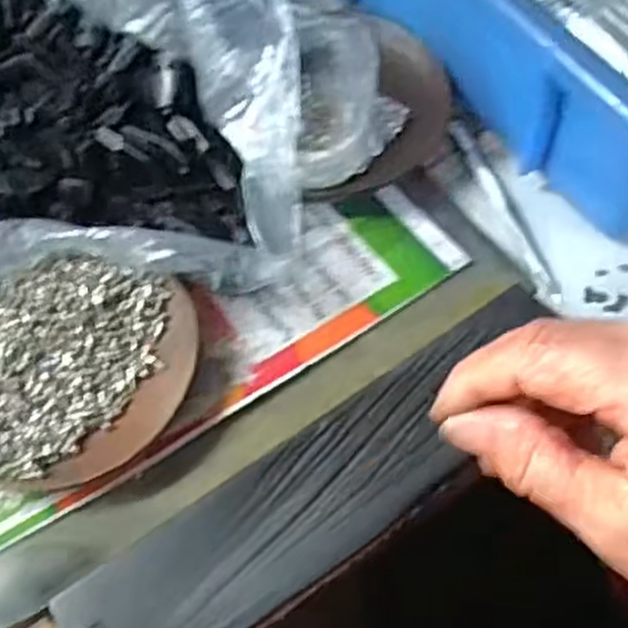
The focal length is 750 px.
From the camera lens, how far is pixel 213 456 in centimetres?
29.1

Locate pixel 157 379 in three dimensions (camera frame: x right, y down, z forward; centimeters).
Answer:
(-6.5, 2.8, 30.5)

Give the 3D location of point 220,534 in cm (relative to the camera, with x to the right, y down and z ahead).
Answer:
(-3.5, 8.2, 26.5)

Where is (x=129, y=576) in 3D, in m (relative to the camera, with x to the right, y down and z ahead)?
(-0.067, 0.096, 0.258)

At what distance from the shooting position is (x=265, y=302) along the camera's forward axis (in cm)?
33.5

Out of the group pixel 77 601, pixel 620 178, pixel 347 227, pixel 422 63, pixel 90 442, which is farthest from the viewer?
pixel 422 63

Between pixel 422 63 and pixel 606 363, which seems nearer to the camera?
pixel 606 363

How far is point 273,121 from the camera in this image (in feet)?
1.06

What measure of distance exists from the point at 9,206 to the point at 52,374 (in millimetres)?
80

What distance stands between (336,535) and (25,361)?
14.1 centimetres

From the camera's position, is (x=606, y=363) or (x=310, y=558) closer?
(x=606, y=363)

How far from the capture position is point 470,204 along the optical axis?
1.198 ft

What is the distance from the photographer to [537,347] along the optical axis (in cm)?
20.6

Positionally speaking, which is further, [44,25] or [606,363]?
[44,25]

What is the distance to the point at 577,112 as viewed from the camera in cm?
32.0

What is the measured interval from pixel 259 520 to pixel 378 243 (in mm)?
141

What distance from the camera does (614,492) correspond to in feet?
0.66

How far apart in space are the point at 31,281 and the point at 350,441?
0.15m

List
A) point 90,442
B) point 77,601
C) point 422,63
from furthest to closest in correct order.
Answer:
point 422,63 > point 90,442 > point 77,601

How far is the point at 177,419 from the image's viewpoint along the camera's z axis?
294 millimetres

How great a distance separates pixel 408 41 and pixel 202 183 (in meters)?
0.13

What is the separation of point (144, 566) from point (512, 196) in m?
0.23

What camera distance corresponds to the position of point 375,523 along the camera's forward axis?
269 mm
